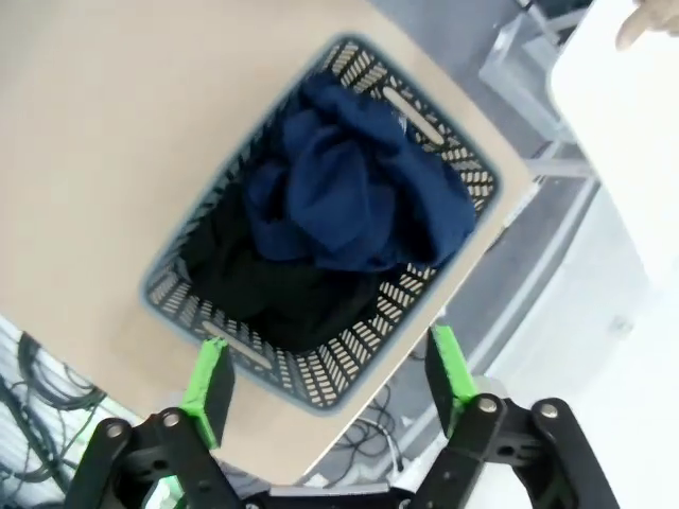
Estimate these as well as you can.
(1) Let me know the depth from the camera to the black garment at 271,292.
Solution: approximately 14.2 inches
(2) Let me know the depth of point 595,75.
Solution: approximately 21.1 inches
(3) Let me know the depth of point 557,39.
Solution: approximately 56.8 inches
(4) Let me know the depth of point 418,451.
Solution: approximately 62.0 inches
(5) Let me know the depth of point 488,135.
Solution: approximately 19.2 inches
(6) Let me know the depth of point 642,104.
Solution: approximately 23.2 inches
